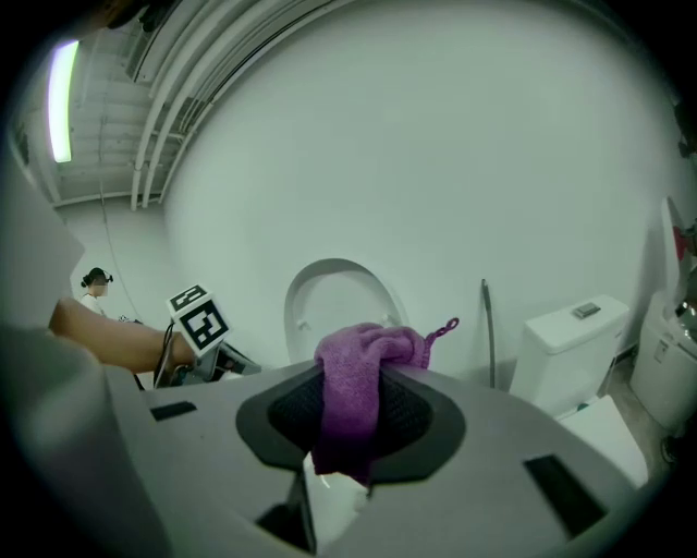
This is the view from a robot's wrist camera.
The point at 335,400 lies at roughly 8.0 cm from the camera.
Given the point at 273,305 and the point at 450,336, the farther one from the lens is the point at 273,305.
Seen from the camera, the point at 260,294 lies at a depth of 100.2 cm.
